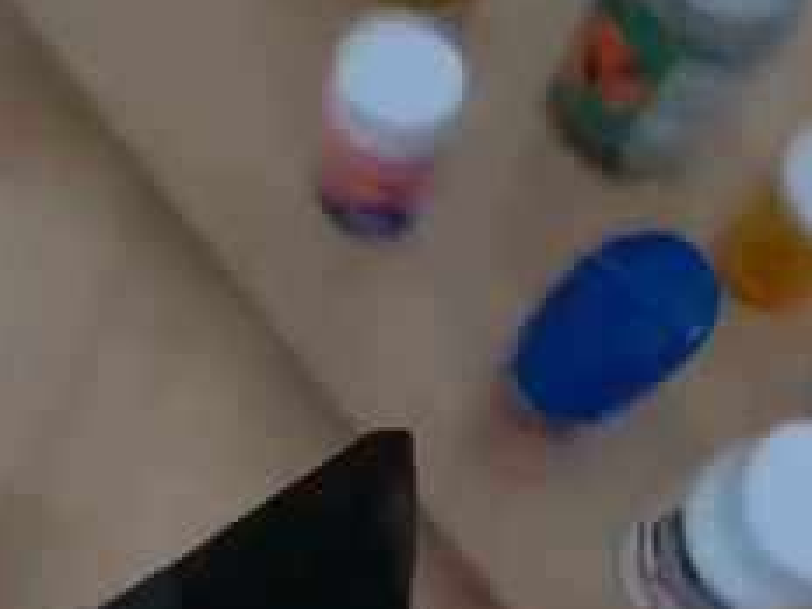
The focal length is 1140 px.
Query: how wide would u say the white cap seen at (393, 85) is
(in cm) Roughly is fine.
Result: 4 cm
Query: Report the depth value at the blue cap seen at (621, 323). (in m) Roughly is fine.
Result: 0.30 m
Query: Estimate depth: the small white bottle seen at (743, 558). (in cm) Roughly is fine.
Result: 31 cm
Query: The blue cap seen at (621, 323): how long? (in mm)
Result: 63 mm
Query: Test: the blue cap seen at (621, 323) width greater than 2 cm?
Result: Yes
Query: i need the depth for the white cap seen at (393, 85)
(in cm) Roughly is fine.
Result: 33 cm
